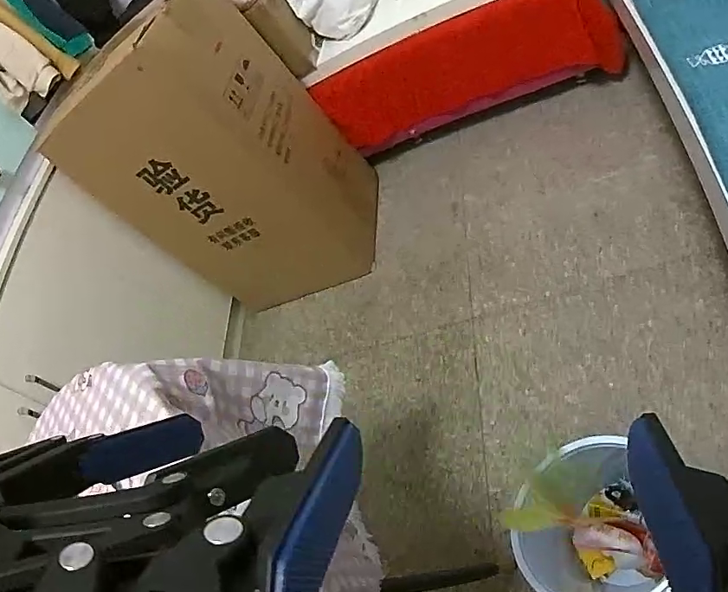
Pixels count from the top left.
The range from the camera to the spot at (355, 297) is 1.40 m.
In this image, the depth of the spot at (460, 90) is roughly 1.30 m.
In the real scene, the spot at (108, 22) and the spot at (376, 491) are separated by 1.38 m, point to point.
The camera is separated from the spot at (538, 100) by 1.36 m.
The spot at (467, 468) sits 1.01 m from the camera.
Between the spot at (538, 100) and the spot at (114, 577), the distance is 1.50 m.
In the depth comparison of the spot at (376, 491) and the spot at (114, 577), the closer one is the spot at (114, 577).
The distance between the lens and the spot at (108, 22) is 1.22 m.
